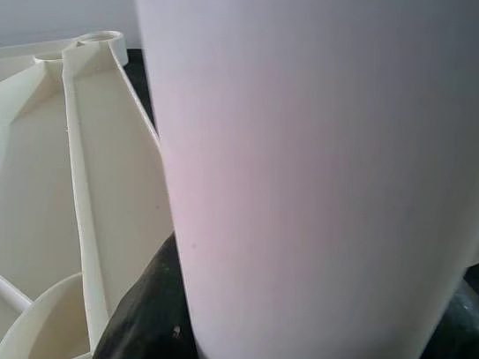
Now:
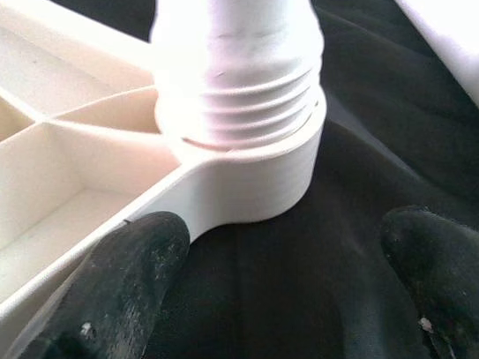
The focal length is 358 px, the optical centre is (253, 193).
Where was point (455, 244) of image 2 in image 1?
on the gripper
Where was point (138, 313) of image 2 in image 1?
on the gripper
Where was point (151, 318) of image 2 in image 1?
on the gripper
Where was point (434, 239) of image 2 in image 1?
on the gripper
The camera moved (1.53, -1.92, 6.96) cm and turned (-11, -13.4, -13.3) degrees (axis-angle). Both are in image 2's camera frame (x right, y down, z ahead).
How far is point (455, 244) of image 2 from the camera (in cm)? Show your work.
Same point in image 1: it moves with the camera, so can't triangulate
Depth ≈ 7.1 cm
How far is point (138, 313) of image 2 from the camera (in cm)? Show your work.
Same point in image 1: it moves with the camera, so can't triangulate
Depth ≈ 7.0 cm
